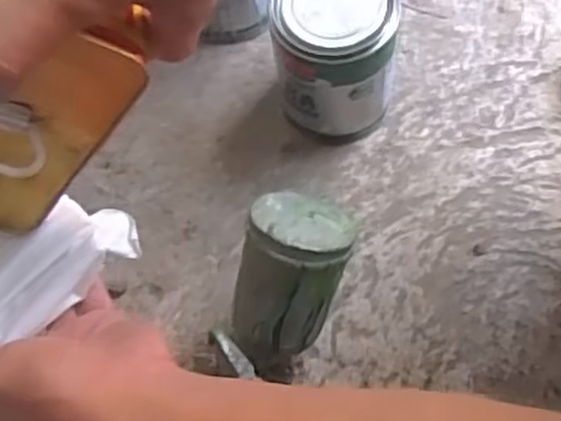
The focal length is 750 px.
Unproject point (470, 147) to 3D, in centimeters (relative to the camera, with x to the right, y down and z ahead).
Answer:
(18.0, -5.9, 69.2)

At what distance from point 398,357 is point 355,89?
229 mm

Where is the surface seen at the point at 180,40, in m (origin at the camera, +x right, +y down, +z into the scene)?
(-0.044, -0.076, 0.350)

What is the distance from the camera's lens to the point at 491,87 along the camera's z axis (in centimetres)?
71.7

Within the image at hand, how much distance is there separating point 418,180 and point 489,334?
6.17 inches

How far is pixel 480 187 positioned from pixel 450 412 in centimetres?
43.8

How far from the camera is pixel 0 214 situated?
0.428 metres

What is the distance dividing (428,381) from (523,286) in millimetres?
119

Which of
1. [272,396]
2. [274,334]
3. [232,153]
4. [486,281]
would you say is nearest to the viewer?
[272,396]

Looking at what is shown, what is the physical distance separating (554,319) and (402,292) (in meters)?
0.134

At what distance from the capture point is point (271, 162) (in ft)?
2.309

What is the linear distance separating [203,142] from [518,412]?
503 millimetres

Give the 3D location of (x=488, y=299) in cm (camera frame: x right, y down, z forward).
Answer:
(18.3, 7.9, 63.4)

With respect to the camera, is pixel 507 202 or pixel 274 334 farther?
pixel 507 202

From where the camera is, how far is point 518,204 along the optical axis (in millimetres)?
665

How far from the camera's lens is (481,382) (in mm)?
612

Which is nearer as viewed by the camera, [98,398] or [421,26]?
[98,398]

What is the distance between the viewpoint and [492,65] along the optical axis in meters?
0.727

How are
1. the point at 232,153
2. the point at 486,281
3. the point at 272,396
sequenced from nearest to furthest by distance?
the point at 272,396, the point at 486,281, the point at 232,153

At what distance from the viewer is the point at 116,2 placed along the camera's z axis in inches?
11.88

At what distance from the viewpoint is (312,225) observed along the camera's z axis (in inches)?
21.11

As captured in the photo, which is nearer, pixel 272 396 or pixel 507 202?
pixel 272 396

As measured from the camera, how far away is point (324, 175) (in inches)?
27.34
